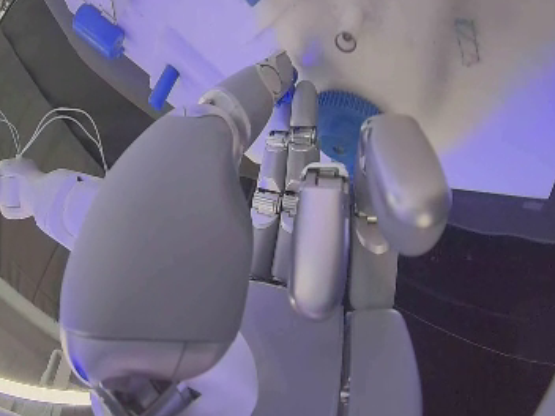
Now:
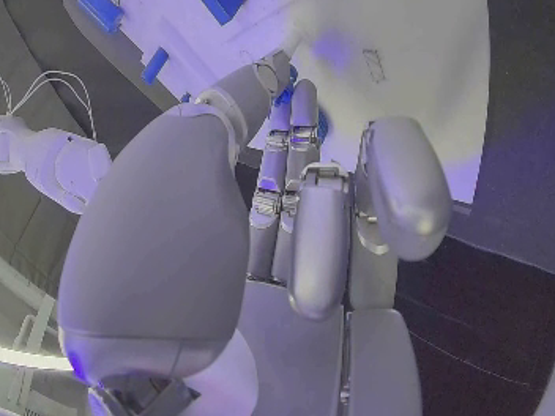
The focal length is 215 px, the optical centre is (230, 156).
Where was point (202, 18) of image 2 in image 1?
[219, 10]
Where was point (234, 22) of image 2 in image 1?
[267, 3]
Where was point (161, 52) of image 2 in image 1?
[170, 70]
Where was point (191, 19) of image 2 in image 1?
[204, 20]
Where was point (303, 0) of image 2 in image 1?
out of view
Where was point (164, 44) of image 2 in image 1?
[173, 61]
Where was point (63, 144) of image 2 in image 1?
[72, 185]
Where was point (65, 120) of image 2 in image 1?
[81, 157]
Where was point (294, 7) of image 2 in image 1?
out of view
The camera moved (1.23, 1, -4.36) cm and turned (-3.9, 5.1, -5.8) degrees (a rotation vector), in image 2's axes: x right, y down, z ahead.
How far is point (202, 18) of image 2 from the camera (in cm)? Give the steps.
Match in image 1: (219, 10)
Lens distortion: too large to triangulate
Estimated depth ≈ 16.1 cm
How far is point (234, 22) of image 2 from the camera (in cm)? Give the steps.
Match in image 1: (267, 3)
Lens distortion: too large to triangulate
Estimated depth ≈ 13.6 cm
